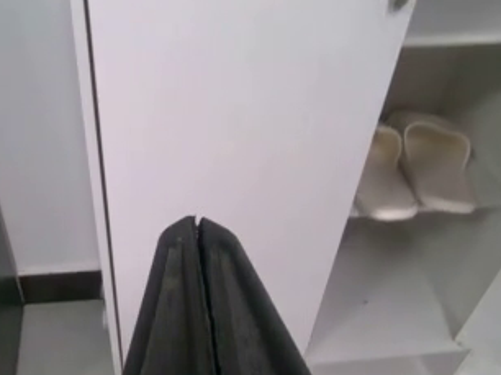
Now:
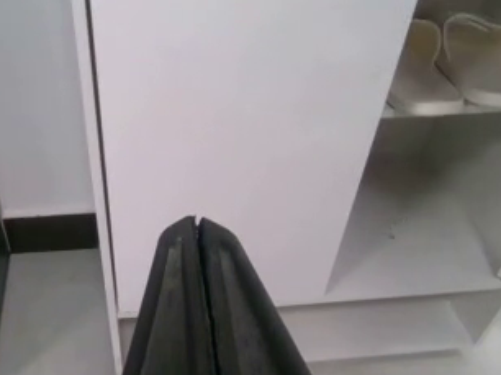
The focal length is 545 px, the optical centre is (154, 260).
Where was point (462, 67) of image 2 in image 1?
[419, 172]
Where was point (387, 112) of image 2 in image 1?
[354, 211]
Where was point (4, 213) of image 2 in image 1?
[19, 270]
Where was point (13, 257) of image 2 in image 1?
[27, 308]
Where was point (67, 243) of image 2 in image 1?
[76, 294]
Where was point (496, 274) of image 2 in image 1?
[454, 339]
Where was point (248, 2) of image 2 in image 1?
[231, 161]
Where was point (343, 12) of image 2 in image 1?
[308, 163]
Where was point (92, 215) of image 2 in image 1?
[99, 269]
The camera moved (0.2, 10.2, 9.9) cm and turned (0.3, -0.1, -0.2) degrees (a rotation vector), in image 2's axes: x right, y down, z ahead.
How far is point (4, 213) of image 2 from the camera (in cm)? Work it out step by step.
Same point in image 1: (19, 270)
Lens distortion: small
Without the rotation = (19, 270) rotated by (-0.3, 0.1, 0.2) degrees = (20, 272)
Disparity in y = 272 - 213 = 59 px
Pixels from centre = 272 - 260 = 12 px
Depth = (focal length * move down - pixels from centre * move ahead) / disparity = (545 * 10.2 - 12 * 9.9) / 59 = (5559 - 118.8) / 59 = 5440.2 / 59 = 92.2 cm
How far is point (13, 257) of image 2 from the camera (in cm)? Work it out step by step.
Same point in image 1: (27, 308)
Lens distortion: small
Without the rotation = (27, 308) rotated by (-0.3, 0.1, 0.2) degrees = (28, 310)
Disparity in y = 310 - 257 = 53 px
Pixels from centre = 310 - 260 = 50 px
Depth = (focal length * move down - pixels from centre * move ahead) / disparity = (545 * 10.2 - 50 * 9.9) / 53 = (5559 - 495) / 53 = 5064 / 53 = 95.5 cm
